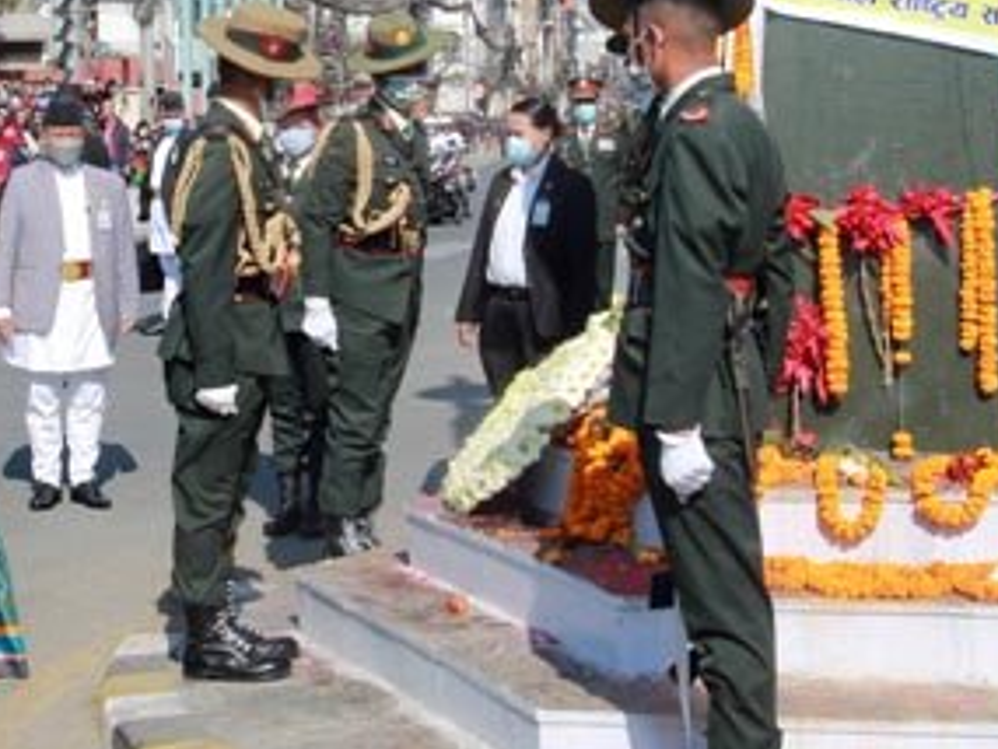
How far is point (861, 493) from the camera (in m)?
5.96
